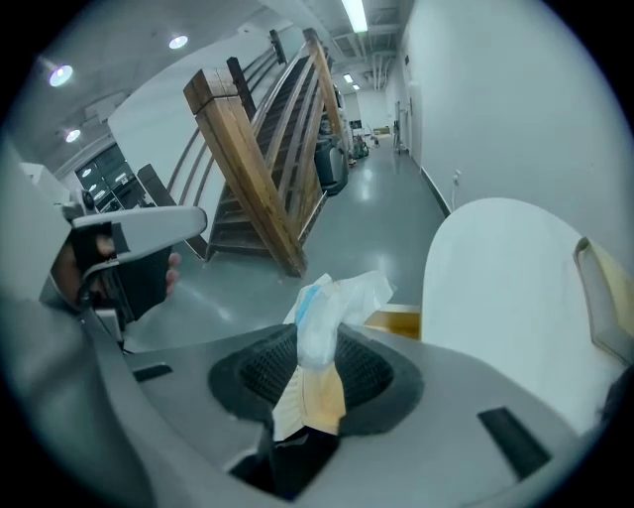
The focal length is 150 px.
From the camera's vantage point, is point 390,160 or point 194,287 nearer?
point 194,287

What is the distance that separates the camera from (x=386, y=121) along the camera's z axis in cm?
297.0

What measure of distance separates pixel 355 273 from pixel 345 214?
746 millimetres

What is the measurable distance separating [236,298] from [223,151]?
1106 mm

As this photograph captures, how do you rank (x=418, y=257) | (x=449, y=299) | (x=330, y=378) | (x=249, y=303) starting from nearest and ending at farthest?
1. (x=449, y=299)
2. (x=330, y=378)
3. (x=418, y=257)
4. (x=249, y=303)

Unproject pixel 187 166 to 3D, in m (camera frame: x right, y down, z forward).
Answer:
(-1.564, -1.068, 1.328)

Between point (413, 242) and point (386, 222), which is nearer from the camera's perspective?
point (413, 242)

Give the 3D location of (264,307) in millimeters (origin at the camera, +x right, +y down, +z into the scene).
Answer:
(-394, 398, 1056)

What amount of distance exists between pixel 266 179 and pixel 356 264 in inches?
32.18

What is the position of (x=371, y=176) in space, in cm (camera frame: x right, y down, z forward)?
(84.9, -119.3, 206.7)

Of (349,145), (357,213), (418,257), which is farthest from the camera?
(349,145)

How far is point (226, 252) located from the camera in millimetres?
1687

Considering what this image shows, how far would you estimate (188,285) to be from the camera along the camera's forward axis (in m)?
1.499

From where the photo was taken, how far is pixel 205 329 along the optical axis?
1.033 m

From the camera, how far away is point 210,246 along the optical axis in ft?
5.650

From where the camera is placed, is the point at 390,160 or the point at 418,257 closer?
the point at 418,257

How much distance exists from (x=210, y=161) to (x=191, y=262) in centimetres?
145.1

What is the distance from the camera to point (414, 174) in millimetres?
1827

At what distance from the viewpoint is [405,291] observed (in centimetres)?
85.5

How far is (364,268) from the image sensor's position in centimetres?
105.2

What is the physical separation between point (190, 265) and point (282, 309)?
1764 mm

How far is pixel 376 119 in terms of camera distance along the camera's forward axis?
302.9cm

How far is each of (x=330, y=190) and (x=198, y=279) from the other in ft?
6.465
